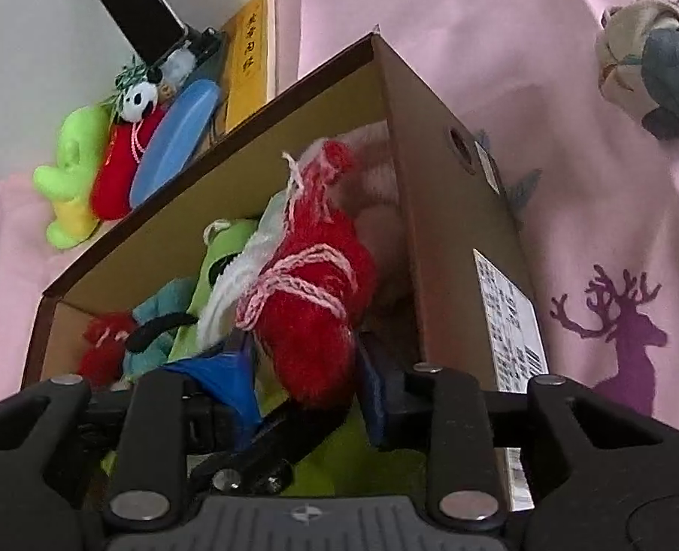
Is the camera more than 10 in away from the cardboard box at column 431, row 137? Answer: No
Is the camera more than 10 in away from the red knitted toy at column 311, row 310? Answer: No
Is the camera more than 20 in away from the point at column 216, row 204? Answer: No
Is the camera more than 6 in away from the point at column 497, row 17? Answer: Yes
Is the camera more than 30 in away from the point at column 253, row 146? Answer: No
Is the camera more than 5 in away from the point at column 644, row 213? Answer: Yes
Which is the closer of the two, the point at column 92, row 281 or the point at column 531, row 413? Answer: Between the point at column 92, row 281 and the point at column 531, row 413, the one that comes first in depth is the point at column 531, row 413.
